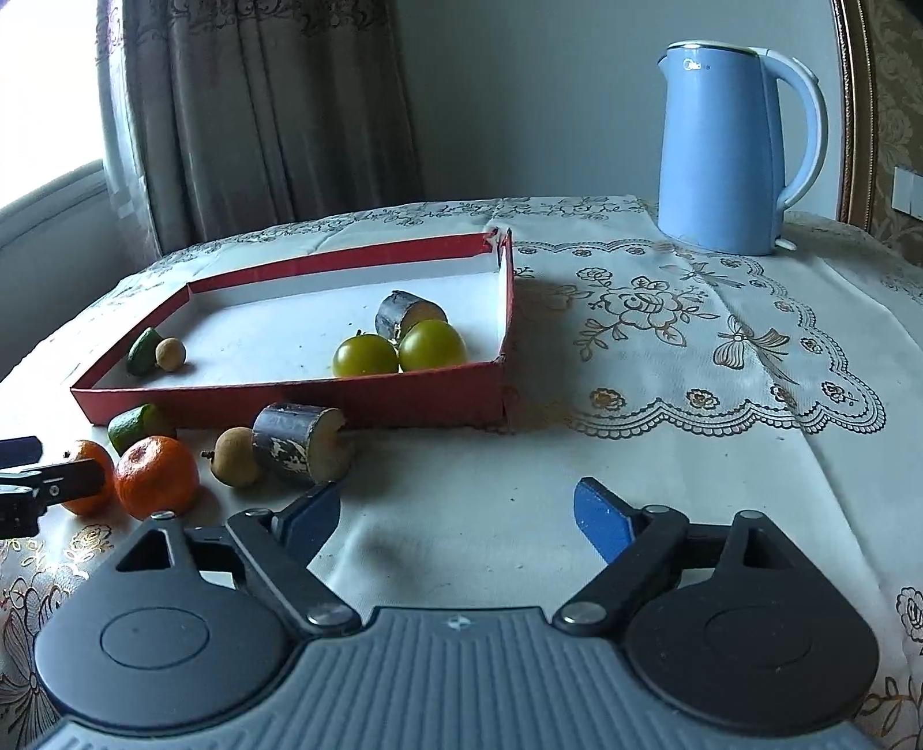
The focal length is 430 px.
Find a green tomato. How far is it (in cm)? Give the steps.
Pixel: (431, 345)
Edge pixels: (399, 348), (463, 340)
Apparent span = sqrt((463 - 399)^2 + (348 - 340)^2) = 64 px
Physical span ≈ 3.2 cm
Depth = focal length * physical span / apparent span = 430 * 3.2 / 64 = 21.5 cm
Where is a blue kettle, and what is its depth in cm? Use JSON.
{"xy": [725, 196], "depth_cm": 34.1}
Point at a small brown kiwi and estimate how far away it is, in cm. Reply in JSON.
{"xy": [235, 467], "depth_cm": 17.1}
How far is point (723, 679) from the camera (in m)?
0.037
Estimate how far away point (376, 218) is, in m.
0.582
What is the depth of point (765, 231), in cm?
34.3
